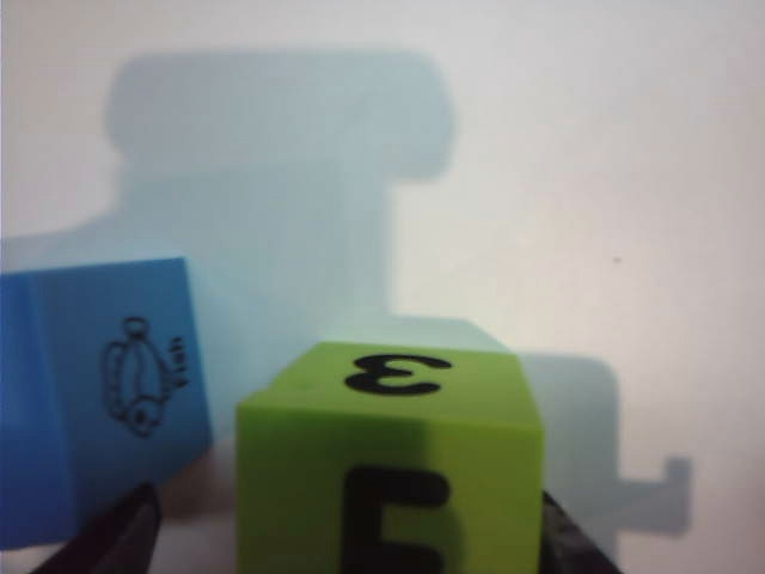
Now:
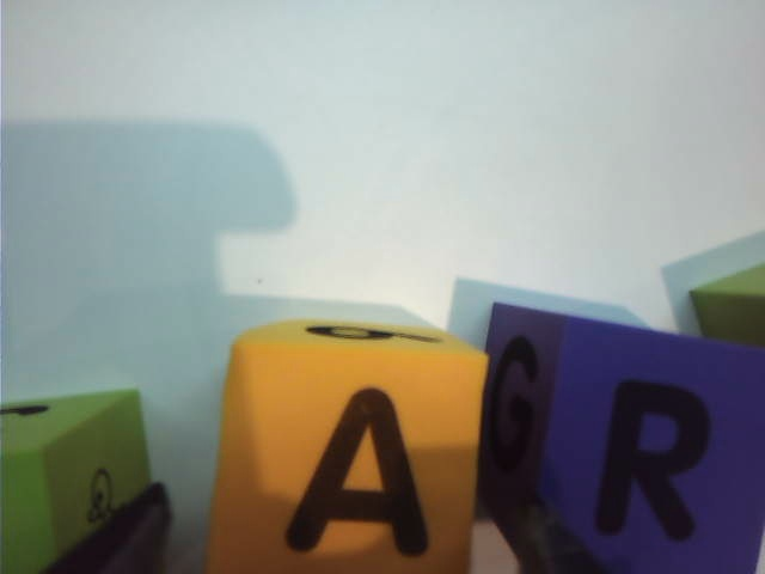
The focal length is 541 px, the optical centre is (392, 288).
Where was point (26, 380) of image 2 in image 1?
[354, 325]
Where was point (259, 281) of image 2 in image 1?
[621, 262]
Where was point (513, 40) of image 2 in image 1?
out of view
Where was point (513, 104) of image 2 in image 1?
out of view
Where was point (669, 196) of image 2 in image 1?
out of view
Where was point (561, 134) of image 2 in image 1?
out of view
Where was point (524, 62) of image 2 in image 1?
out of view
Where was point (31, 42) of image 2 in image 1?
out of view
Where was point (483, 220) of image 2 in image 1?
out of view
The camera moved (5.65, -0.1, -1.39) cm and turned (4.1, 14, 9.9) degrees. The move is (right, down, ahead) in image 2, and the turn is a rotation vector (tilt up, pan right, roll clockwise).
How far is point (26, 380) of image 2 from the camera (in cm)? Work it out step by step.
In image 1: (354, 325)
Lens distortion: small
Corrected for the turn = (354, 325) rotated by (-4.1, -14, -9.9) degrees = (227, 385)
Shift in x = 227 - 26 = 201 px
Pixels from centre = 227 - 392 = -165 px
Depth = (focal length * move right - pixels from centre * move ahead) / shift = (541 * 5.65 - (-165) * (-1.39)) / 201 = (3056.65 - 229.35) / 201 = 2827.3 / 201 = 14.1 cm
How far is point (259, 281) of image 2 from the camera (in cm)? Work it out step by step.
In image 1: (621, 262)
Lens distortion: small
Corrected for the turn = (621, 262) rotated by (-4.1, -14, -9.9) degrees = (473, 276)
Shift in x = 473 - 259 = 214 px
Pixels from centre = 473 - 392 = 81 px
Depth = (focal length * move right - pixels from centre * move ahead) / shift = (541 * 5.65 - 81 * (-1.39)) / 214 = (3056.65 - (-112.59)) / 214 = 3169.24 / 214 = 14.8 cm
